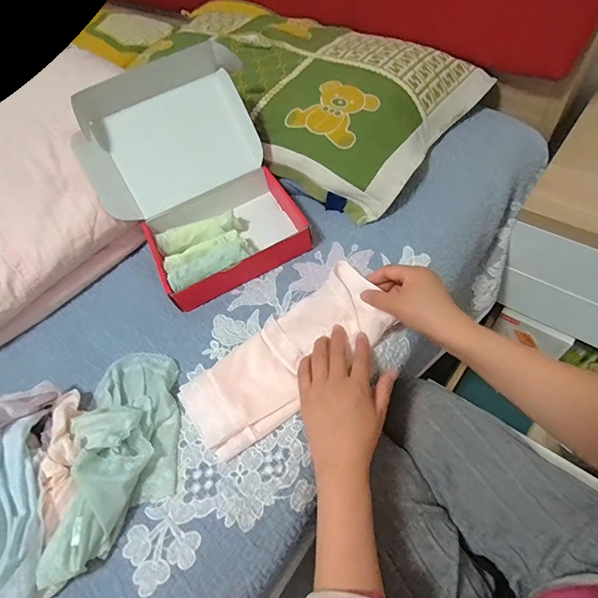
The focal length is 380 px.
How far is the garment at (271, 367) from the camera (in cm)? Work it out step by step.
Endpoints: (196, 431), (377, 287)
Real size ≈ 26.7 cm
Size in pixels = √((377 − 196)² + (431 − 287)²) = 231 px
Distance = focal length × real size / size in pixels = 380 × 26.7 / 231 = 43.9 cm
